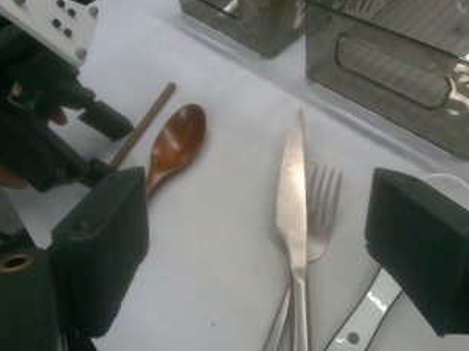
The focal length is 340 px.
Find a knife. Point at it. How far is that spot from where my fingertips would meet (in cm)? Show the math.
Where the fingertips would meet: pixel (253, 184), depth ~ 11.2 cm
Knife: pixel (291, 193), depth ~ 23.0 cm
Ahead = object depth - fingertip depth = 23.0 - 11.2 = 11.8 cm
Right of the fingertips ~ 3.5 cm
Down from the fingertips ~ 1.3 cm
Straight-line distance = sqrt(ahead**2 + right**2 + down**2) = sqrt(11.8**2 + 3.5**2 + 1.3**2) = 12.4 cm
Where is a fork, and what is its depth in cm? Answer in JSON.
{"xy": [322, 193], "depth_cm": 24.4}
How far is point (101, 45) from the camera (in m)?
0.394
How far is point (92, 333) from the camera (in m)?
0.069
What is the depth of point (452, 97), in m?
0.208
